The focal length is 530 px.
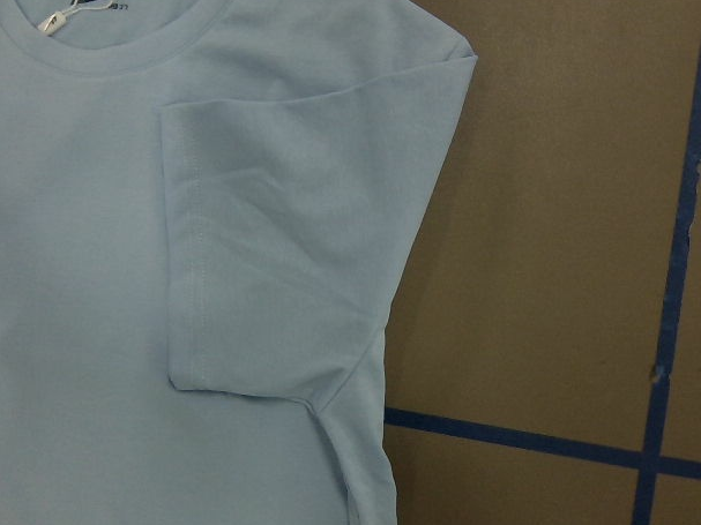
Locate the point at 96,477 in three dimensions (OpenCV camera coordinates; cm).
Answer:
(-15.4, 13.0, 32.3)

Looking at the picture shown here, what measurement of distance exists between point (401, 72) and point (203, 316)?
0.19 meters

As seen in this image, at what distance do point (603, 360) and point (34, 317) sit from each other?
0.34 m

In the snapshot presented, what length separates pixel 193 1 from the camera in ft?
1.11

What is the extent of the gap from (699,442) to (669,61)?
22.2 cm

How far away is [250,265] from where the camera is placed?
0.32 meters

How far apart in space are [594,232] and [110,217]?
29.4cm

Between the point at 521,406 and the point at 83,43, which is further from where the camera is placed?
the point at 83,43

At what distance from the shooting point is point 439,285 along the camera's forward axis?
0.32 metres

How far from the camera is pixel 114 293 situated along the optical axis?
0.33 m

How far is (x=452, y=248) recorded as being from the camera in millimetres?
318

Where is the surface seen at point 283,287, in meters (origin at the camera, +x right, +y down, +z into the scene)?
(-0.040, 0.015, 0.321)

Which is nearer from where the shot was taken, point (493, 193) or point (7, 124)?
point (493, 193)

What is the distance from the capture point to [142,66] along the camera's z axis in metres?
0.34

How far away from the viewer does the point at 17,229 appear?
1.105 ft

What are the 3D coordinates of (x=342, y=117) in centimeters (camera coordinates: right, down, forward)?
(-0.5, -9.0, 32.8)

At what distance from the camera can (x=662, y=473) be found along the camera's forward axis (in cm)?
30.2

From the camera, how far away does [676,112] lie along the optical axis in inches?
12.31

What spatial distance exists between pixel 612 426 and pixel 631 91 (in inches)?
7.72

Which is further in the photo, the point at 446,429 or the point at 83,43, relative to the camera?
the point at 83,43

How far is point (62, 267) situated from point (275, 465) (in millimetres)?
179
